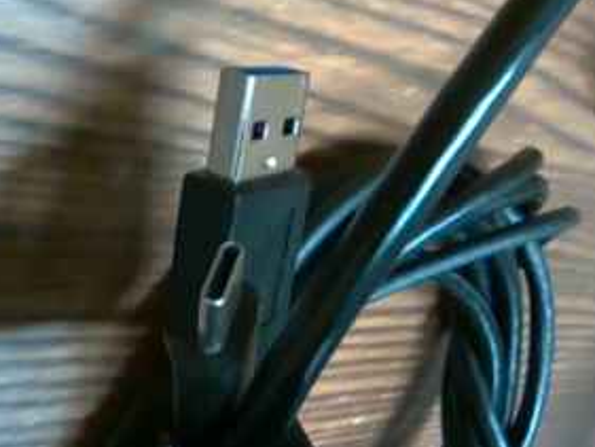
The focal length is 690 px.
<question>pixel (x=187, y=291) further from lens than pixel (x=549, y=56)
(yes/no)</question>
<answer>no</answer>
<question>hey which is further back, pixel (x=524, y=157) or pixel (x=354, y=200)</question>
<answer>pixel (x=524, y=157)</answer>
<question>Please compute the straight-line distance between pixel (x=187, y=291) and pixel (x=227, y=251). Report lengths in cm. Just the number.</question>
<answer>0.7</answer>
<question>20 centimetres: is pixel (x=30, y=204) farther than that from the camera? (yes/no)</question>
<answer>no</answer>
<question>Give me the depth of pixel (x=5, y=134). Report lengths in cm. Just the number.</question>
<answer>8.5</answer>
